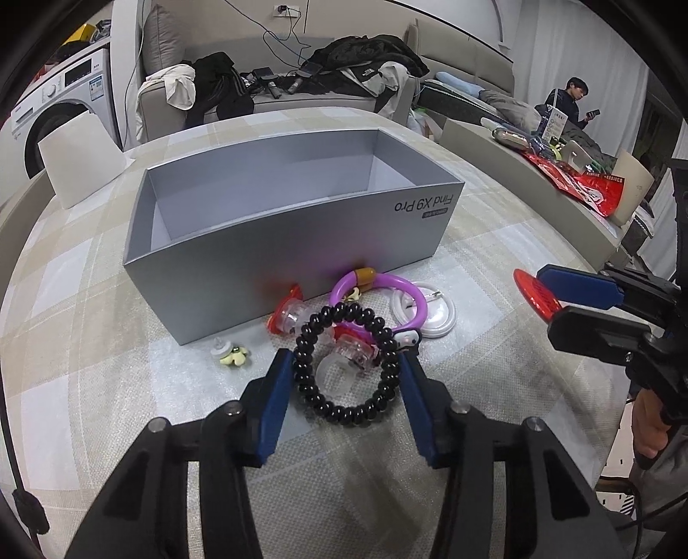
> Say how far the surface at 257,333 is from the surface at 518,317.
17.5 centimetres
> How far is the surface at 394,101 from me, looking through this camera?
108.4 centimetres
> Report the depth value at the surface at 257,333.
13.5 centimetres
> How far apart, point to point, are the surface at 186,106 and the surface at 394,101?
98.6 centimetres
> Along the viewing direction, how far away is the surface at 518,317?
16.2 centimetres
